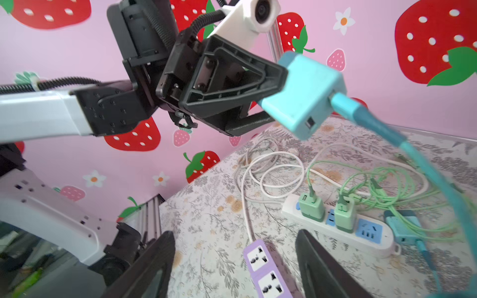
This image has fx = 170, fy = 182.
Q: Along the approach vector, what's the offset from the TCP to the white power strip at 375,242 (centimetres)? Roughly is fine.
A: 12 centimetres.
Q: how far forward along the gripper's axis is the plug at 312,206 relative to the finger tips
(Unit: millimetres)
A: 175 millimetres.
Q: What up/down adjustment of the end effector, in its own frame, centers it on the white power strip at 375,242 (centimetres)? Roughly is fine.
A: 17 centimetres down.
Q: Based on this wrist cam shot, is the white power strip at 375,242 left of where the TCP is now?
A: No.
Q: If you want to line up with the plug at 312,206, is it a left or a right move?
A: Right.
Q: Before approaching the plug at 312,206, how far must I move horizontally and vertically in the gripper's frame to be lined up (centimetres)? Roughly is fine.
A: 14 centimetres right, then 15 centimetres down.
